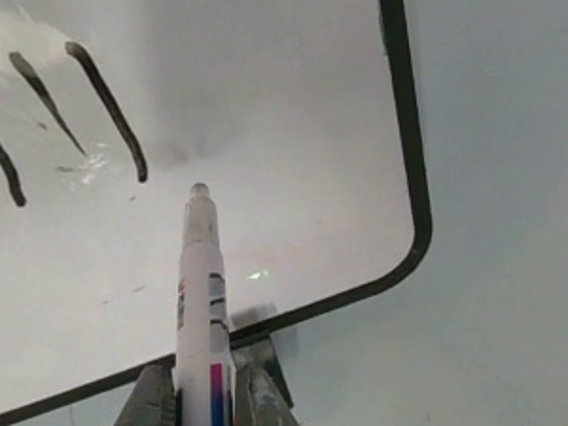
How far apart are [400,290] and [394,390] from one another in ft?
0.111

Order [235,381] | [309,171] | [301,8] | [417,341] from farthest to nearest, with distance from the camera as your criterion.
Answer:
1. [417,341]
2. [309,171]
3. [301,8]
4. [235,381]

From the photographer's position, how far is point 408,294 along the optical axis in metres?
0.279

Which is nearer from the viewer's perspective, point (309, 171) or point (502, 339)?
point (309, 171)

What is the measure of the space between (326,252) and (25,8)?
4.35 inches

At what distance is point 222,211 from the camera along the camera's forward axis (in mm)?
225

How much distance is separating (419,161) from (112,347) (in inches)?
4.18

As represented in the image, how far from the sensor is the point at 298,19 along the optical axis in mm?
196

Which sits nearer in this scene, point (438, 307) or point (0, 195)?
point (0, 195)

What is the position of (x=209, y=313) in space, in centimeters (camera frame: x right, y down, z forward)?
(-1.4, 1.9, 15.3)

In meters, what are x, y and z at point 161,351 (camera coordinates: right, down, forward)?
(-0.039, 0.043, 0.251)

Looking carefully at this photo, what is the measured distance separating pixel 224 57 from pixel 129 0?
27 millimetres

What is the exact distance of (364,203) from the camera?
236 mm

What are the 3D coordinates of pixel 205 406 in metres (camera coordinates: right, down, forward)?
(-0.012, 0.030, 0.123)

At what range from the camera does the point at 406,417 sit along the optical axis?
27.1cm

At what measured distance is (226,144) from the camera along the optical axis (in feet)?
0.697

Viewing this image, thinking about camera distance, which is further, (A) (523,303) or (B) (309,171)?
(A) (523,303)

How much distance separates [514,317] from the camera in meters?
0.277

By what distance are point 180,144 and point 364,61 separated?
0.164ft

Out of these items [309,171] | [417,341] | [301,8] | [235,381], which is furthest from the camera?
[417,341]

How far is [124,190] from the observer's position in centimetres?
21.3

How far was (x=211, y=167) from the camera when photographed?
0.216 meters
